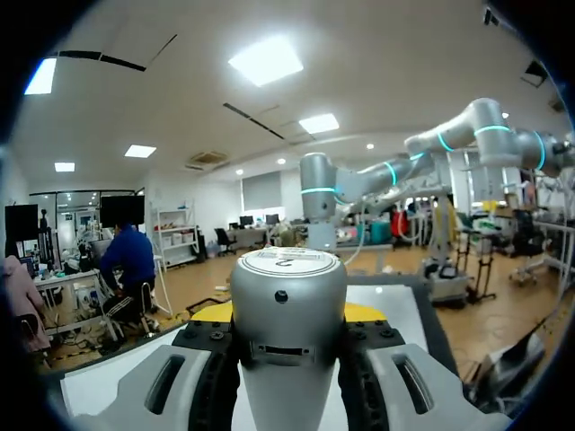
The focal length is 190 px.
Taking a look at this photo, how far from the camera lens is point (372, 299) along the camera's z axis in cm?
52.1

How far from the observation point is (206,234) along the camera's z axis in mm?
5172

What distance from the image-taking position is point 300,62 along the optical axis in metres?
1.401

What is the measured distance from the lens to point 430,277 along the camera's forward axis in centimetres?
156.7

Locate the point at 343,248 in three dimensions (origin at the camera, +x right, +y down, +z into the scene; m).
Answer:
(0.422, 0.213, 1.516)

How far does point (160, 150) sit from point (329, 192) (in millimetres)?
3926

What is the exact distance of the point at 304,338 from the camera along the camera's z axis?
0.212ft

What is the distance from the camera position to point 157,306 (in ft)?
6.115

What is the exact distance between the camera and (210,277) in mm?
3343

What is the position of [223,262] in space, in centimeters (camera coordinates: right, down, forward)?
(-174.1, 101.9, 452.1)

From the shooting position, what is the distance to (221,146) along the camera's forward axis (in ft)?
11.766

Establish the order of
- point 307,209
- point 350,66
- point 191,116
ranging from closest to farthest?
point 307,209 < point 350,66 < point 191,116

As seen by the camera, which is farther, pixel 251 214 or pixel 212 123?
pixel 251 214

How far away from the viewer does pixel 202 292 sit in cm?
257.6

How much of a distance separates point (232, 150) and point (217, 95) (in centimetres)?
207.4

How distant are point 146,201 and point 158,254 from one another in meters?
1.379

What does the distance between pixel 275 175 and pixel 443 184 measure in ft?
15.358

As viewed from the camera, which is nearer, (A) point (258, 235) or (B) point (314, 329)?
(B) point (314, 329)

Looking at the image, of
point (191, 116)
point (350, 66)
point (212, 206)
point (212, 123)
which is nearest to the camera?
point (350, 66)

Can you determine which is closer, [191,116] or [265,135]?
[191,116]

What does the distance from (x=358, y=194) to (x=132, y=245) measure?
1651mm

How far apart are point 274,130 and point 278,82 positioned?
143.5 centimetres

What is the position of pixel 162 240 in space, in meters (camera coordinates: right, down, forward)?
(-3.113, 0.428, 3.781)
